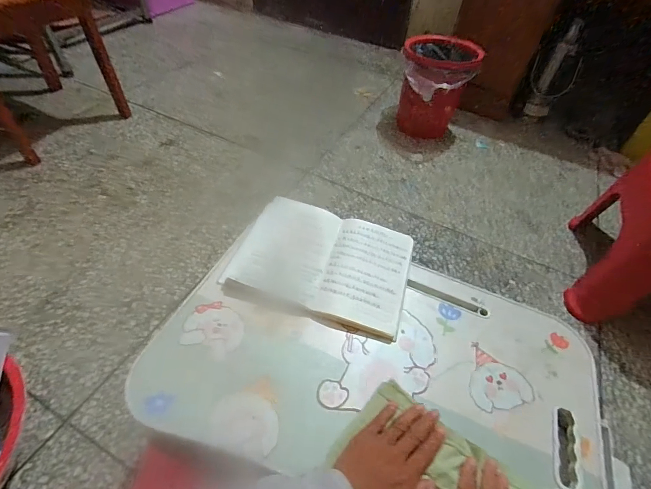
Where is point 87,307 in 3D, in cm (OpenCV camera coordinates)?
(-53.1, 14.1, 75.8)

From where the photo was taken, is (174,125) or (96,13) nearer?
(174,125)

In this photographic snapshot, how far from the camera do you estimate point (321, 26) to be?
1716 mm

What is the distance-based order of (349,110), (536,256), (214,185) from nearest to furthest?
(536,256) → (214,185) → (349,110)

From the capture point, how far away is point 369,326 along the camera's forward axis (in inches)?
20.33

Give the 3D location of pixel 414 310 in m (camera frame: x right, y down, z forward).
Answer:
(0.141, 0.104, 0.538)

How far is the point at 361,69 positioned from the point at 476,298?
125.8cm

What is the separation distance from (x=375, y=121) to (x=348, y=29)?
2.381 feet

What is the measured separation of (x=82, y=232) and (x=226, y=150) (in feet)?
1.616

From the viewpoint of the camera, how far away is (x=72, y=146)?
107.1 centimetres

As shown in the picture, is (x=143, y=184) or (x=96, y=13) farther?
(x=96, y=13)

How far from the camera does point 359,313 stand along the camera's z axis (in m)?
0.525

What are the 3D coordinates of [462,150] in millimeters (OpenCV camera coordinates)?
(475, -326, 1185)

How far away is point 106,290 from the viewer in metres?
0.788

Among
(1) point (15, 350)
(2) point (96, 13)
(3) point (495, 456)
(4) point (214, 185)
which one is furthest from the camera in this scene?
(2) point (96, 13)

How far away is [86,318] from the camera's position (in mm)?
741

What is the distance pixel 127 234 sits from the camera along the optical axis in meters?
0.896

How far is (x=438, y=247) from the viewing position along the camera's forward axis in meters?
0.930

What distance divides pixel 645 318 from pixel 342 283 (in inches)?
28.06

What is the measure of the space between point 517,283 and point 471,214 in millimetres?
250

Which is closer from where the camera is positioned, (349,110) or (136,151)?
(136,151)

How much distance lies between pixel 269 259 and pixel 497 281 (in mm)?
622

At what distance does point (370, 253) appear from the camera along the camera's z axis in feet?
1.919
